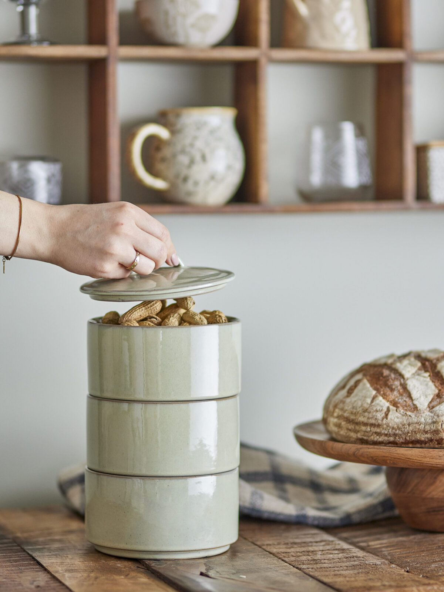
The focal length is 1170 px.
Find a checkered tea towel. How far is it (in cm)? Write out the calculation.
Location: (288, 489)
Edges: (59, 479), (387, 494)
Span in pixels = √((387 - 59)² + (494 - 479)²) = 328 px
Actual span ≈ 32.4 cm
Distance from the camera = focal length · actual span / span in pixels = 1170 · 32.4 / 328 = 115.6 cm
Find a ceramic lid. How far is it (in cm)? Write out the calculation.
Location: (159, 285)
Edges: (81, 291), (234, 276)
Span in pixels = √((234 - 81)² + (291 - 276)²) = 154 px
Actual span ≈ 12.2 cm
Distance from the camera = focal length · actual span / span in pixels = 1170 · 12.2 / 154 = 92.7 cm
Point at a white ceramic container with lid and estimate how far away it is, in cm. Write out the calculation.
Location: (163, 426)
Edges: (163, 269), (163, 558)
Span in pixels = 558 - 269 = 289 px
Actual span ≈ 23.3 cm
Distance from the camera = focal length · actual span / span in pixels = 1170 · 23.3 / 289 = 94.3 cm
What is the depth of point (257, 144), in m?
1.178
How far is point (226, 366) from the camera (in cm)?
96.1
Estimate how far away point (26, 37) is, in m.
1.128
